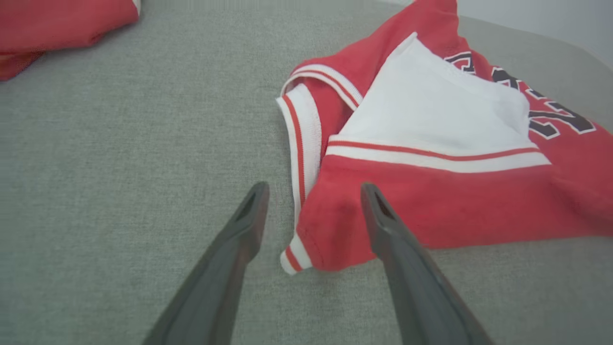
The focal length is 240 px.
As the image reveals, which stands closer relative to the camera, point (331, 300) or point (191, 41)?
point (331, 300)

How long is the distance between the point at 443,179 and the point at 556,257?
0.417 feet

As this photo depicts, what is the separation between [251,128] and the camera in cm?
16.7

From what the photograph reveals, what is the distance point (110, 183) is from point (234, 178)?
0.073 metres

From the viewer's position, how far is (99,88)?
0.167 m

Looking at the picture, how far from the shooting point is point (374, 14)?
29.5cm

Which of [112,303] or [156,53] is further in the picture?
[156,53]

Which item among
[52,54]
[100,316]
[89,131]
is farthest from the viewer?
[52,54]

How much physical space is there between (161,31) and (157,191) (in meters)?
0.159

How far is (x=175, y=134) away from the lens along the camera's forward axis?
0.516ft

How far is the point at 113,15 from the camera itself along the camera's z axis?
7.36 inches

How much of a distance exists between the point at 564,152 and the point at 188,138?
283 millimetres

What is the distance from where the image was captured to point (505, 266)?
15.8 cm

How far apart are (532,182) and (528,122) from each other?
0.069 metres

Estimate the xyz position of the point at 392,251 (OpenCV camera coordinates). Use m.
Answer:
(0.028, 0.027, 0.075)

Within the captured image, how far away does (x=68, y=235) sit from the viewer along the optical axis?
124 mm

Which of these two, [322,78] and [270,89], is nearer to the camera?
[322,78]

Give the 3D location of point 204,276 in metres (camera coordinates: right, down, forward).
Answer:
(-0.026, 0.029, 0.060)

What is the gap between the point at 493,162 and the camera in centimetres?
15.1

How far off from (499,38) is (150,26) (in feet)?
1.472

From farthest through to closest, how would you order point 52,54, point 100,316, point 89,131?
point 52,54, point 89,131, point 100,316

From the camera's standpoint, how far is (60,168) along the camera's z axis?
138 mm

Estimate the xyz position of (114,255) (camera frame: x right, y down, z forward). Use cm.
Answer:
(-10.3, 4.8, 12.4)
